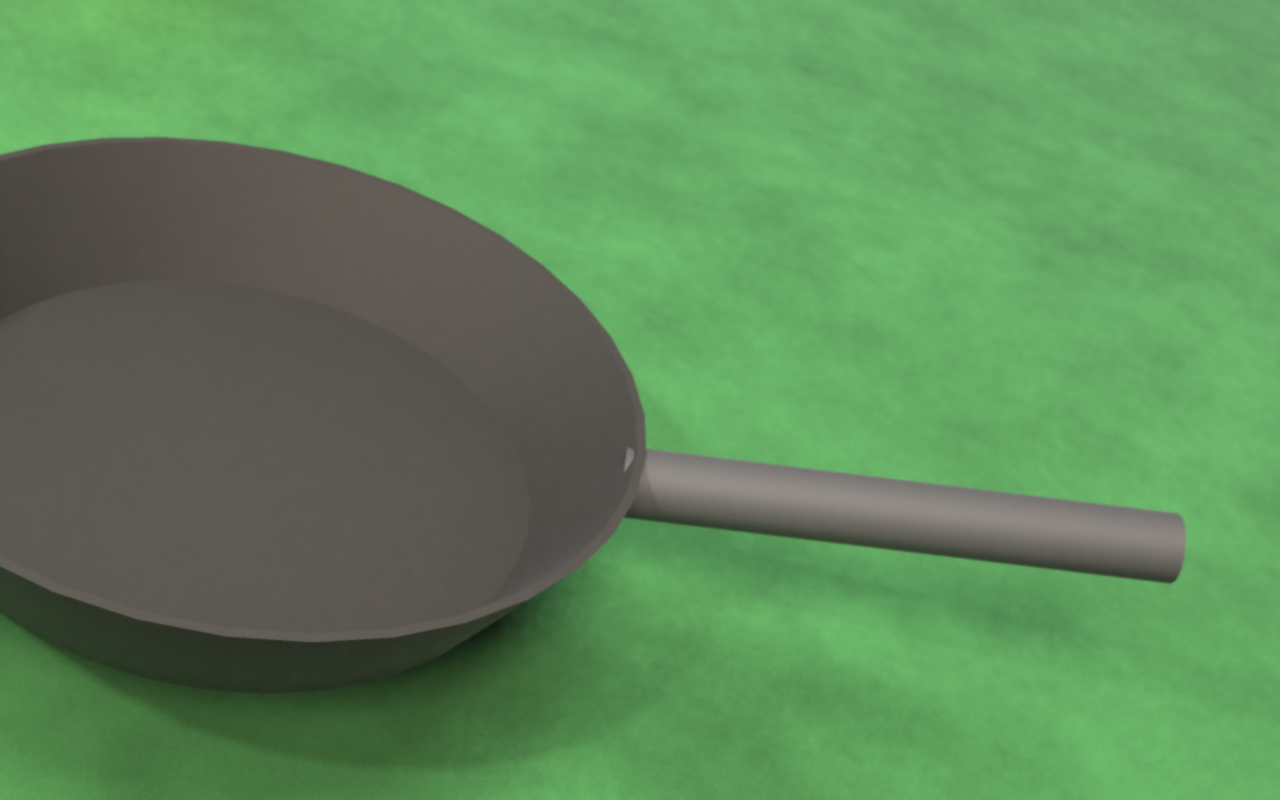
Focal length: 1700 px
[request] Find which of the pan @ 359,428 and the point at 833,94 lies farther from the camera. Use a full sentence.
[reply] In terms of distance to the camera, between the pan @ 359,428 and the point at 833,94 the larger belongs to the point at 833,94.
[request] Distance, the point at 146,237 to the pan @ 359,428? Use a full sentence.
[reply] The distance of the point at 146,237 from the pan @ 359,428 is about 10.5 centimeters.
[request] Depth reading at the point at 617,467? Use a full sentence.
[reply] From the viewpoint of this photo, the point at 617,467 is 52.1 centimeters away.
